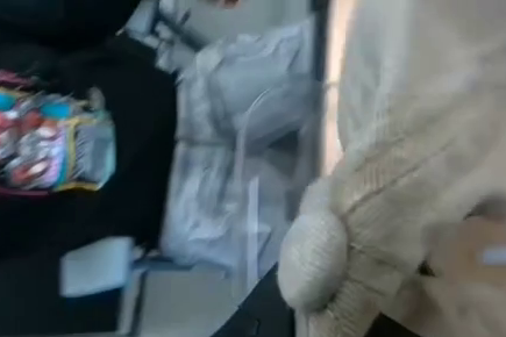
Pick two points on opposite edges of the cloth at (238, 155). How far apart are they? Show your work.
Actual span ≈ 41.6 cm
Edge pixels: (226, 269), (252, 35)
Span in the image = √((252 − 226)² + (269 − 35)²) = 235 px
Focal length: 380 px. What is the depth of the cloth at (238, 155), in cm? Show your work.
Distance = focal length × actual span ÷ span in the image = 380 × 41.6 ÷ 235 = 67.3 cm
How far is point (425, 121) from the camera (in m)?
0.08
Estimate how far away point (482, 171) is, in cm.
8.5
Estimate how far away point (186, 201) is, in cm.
64.9
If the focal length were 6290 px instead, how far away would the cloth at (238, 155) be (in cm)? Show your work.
Distance = focal length × actual span ÷ span in the image = 6290 × 41.6 ÷ 235 = 1113.5 cm
